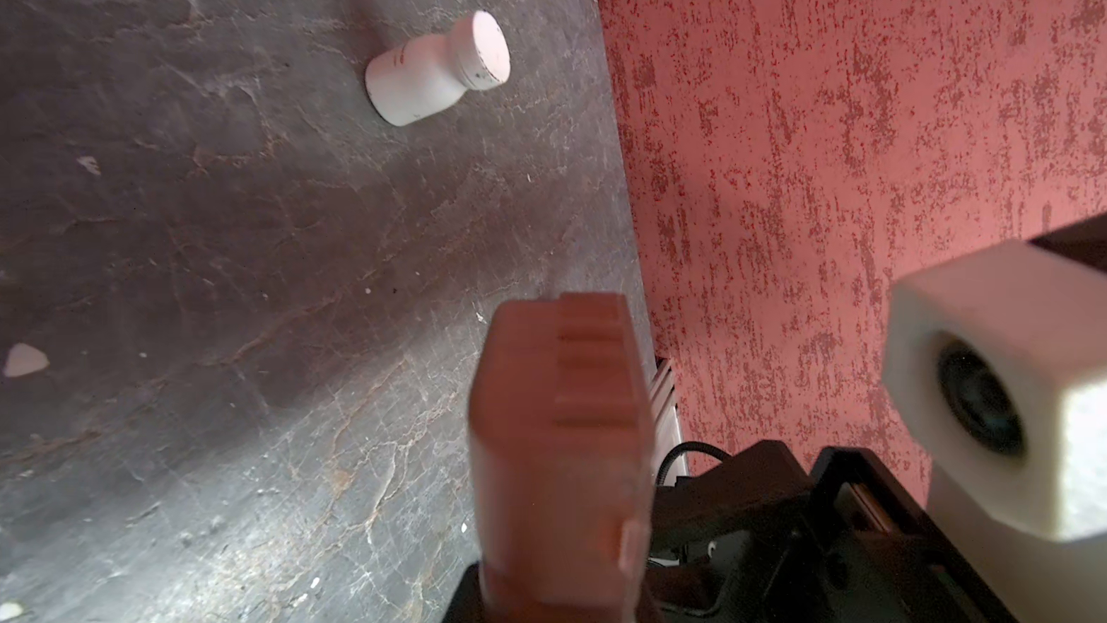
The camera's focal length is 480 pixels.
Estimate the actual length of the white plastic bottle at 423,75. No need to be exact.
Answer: Around 3 inches, longest side.
